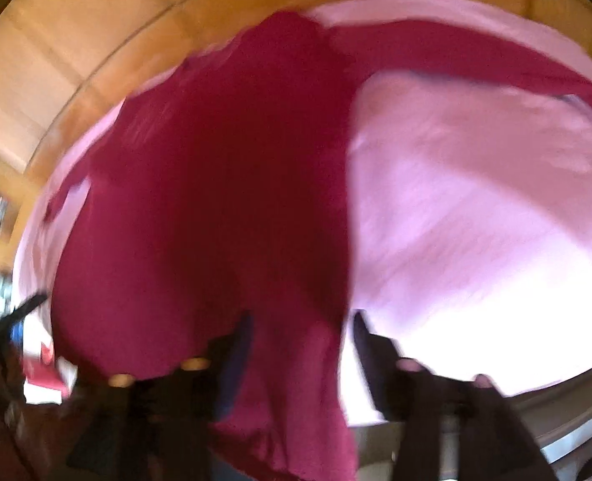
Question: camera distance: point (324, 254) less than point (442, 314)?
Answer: No

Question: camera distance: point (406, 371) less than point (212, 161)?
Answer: Yes

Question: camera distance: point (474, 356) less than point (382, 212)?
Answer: Yes

